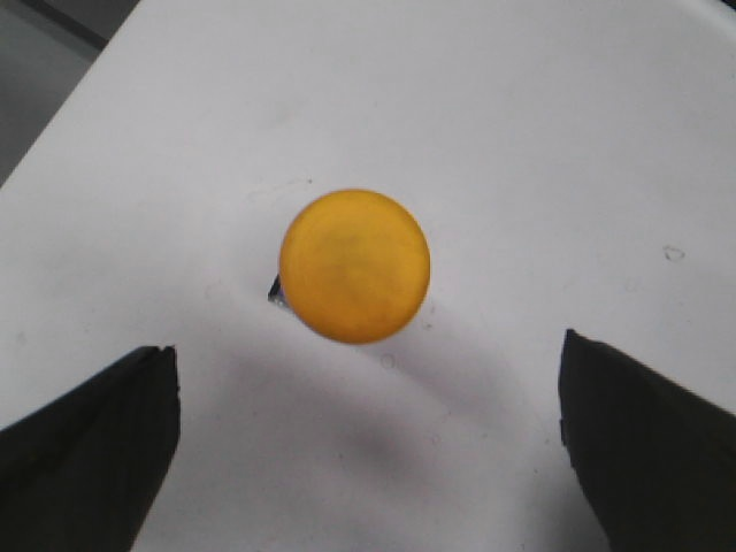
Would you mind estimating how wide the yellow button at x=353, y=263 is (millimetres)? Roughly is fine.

about 37 millimetres

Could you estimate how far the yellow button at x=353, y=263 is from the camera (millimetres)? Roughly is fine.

about 138 millimetres

